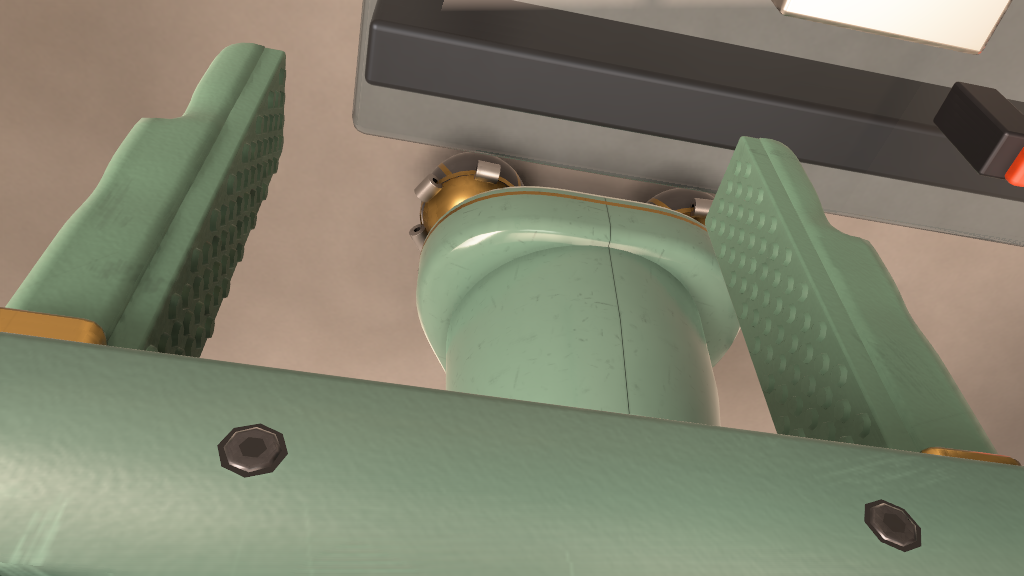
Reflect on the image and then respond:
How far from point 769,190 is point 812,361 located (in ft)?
0.113

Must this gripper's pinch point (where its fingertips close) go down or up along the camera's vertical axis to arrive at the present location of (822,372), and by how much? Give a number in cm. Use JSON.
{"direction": "down", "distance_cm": 3.8}

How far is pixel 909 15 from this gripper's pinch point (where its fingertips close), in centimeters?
25.2

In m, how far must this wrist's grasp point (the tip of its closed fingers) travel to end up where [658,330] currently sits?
0.845

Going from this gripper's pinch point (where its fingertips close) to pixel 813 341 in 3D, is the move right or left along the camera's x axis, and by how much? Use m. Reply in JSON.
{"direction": "right", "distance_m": 0.042}

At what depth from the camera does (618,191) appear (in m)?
1.318

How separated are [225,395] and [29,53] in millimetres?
1319

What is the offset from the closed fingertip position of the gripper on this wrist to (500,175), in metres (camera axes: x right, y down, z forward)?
(-0.016, -0.134, 1.027)

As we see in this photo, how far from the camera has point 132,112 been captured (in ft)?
3.990

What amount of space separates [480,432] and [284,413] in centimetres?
1.5

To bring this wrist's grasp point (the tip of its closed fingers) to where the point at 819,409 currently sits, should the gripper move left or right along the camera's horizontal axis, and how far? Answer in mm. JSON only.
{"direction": "right", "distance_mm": 41}

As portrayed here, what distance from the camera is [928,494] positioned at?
70mm

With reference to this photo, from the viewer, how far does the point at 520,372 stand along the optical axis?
93.4 cm

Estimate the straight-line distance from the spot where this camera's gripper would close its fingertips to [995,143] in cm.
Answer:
32.4

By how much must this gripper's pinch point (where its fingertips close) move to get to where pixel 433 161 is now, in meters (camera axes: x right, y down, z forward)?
(-0.122, -0.170, 1.127)

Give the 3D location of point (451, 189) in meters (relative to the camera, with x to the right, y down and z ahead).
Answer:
(-0.085, -0.139, 1.159)

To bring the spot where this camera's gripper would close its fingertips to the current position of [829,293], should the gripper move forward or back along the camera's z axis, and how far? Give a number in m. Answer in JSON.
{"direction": "back", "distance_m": 0.035}

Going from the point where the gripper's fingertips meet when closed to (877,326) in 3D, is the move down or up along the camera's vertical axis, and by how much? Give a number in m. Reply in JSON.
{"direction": "down", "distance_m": 0.032}

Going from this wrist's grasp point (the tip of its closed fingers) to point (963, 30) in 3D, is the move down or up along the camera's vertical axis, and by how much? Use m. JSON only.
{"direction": "up", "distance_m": 0.077}

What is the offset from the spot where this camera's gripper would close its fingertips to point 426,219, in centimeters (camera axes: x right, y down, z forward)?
(-12.4, -7.3, 104.3)
